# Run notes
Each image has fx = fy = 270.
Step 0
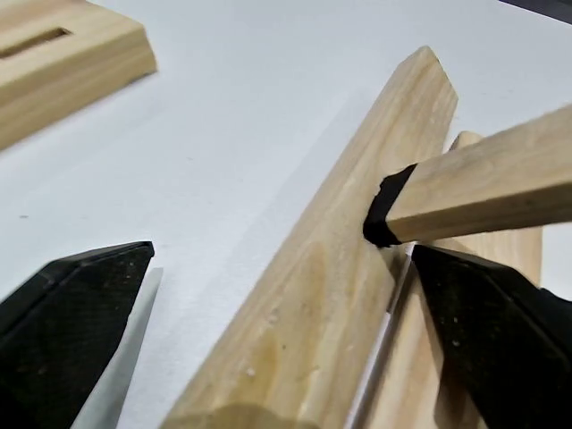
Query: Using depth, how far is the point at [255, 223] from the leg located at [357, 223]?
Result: The distance separating the point at [255, 223] and the leg located at [357, 223] is roughly 4.9 cm.
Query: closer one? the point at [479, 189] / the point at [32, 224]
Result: The nearer to the camera, of the point at [479, 189] and the point at [32, 224], is the point at [479, 189].
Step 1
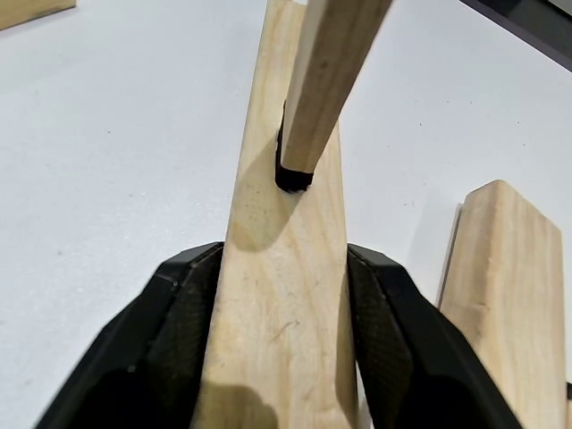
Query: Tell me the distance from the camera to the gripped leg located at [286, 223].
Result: The range from the camera to the gripped leg located at [286, 223] is 8.9 cm.
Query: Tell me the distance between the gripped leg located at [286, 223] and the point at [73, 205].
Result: The gripped leg located at [286, 223] and the point at [73, 205] are 8.5 cm apart.
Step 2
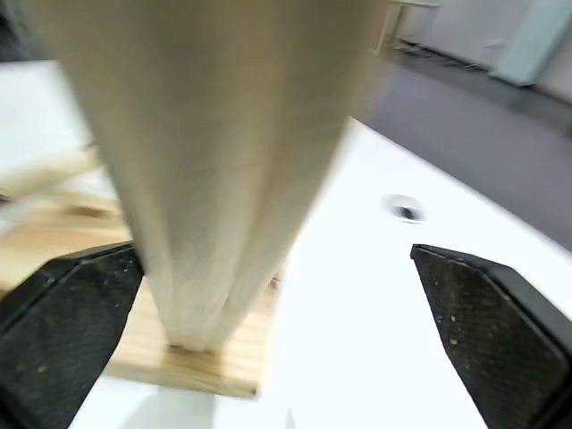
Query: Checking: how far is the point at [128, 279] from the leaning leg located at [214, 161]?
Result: The straight-line distance between the point at [128, 279] and the leaning leg located at [214, 161] is 5.4 cm.
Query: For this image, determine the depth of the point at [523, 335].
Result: The z-distance from the camera to the point at [523, 335] is 5.5 cm.
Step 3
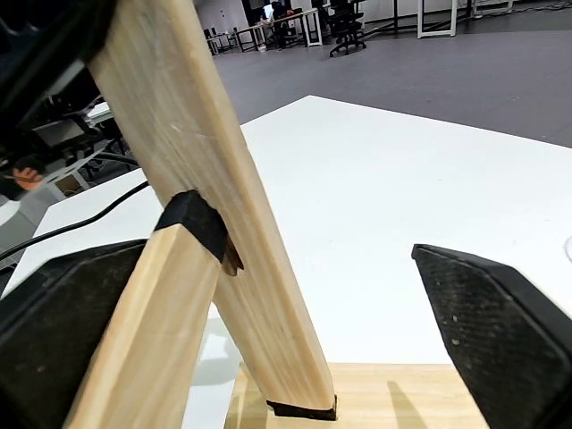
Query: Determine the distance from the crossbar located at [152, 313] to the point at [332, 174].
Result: distance from the crossbar located at [152, 313] to the point at [332, 174] is roughly 37.3 cm
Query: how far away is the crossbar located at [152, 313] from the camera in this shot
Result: From the viewpoint of this photo, the crossbar located at [152, 313] is 6.6 cm away.
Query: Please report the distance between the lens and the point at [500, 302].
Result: The point at [500, 302] has a depth from the camera of 6.5 cm.
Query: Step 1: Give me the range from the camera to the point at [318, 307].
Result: The image puts the point at [318, 307] at a depth of 8.0 cm.
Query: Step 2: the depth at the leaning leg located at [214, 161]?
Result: The distance between the camera and the leaning leg located at [214, 161] comes out to 4.9 cm.
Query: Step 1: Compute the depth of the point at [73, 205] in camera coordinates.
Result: The distance between the camera and the point at [73, 205] comes out to 10.6 cm.
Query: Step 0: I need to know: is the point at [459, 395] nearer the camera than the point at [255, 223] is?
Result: yes
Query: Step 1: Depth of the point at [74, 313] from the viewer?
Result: The distance between the lens and the point at [74, 313] is 9.1 cm.
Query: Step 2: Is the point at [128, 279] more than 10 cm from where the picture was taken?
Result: no
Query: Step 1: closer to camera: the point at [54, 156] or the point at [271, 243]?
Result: In the depth comparison of the point at [54, 156] and the point at [271, 243], the closer one is the point at [271, 243].
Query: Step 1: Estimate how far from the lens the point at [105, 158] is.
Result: Measured from the camera, the point at [105, 158] is 11.7 cm away.
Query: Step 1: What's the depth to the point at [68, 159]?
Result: The estimated depth of the point at [68, 159] from the camera is 11.3 cm.
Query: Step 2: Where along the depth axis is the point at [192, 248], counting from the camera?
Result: The camera is separated from the point at [192, 248] by 7.5 cm.
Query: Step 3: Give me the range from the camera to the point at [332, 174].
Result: The distance between the camera and the point at [332, 174] comes out to 40.8 cm.
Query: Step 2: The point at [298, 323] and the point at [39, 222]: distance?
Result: The distance separating the point at [298, 323] and the point at [39, 222] is roughly 24.1 cm.
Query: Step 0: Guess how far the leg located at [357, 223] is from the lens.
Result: The camera is separated from the leg located at [357, 223] by 8.9 cm.
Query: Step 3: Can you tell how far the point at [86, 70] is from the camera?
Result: The point at [86, 70] is at a depth of 8.0 cm.
